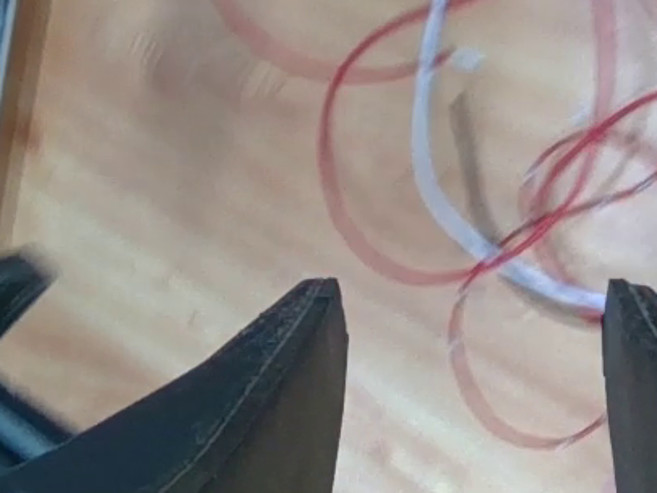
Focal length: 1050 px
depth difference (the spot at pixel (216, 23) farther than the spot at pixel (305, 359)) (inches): 9
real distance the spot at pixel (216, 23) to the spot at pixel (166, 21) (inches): 1
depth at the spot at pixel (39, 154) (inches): 17
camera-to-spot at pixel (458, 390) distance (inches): 13
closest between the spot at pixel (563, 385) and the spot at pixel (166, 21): spot at pixel (563, 385)
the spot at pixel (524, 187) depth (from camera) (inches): 12
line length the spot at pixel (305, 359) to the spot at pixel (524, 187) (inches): 8
